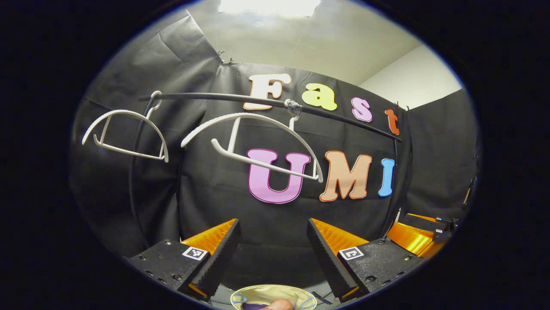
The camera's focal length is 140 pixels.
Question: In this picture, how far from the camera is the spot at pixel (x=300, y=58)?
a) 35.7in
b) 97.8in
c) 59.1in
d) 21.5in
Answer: c

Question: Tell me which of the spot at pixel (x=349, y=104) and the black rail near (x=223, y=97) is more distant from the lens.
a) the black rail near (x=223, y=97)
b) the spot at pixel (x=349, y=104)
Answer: b

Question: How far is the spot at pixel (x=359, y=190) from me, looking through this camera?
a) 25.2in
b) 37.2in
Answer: a

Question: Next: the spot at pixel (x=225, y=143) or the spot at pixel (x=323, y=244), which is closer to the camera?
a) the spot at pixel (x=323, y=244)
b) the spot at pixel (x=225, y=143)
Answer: a

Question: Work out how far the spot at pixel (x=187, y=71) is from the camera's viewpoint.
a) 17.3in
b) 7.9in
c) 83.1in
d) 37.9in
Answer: a

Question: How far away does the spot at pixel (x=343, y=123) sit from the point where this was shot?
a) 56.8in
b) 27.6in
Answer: b

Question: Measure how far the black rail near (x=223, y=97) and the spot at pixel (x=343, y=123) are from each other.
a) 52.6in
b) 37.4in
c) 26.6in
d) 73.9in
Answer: c

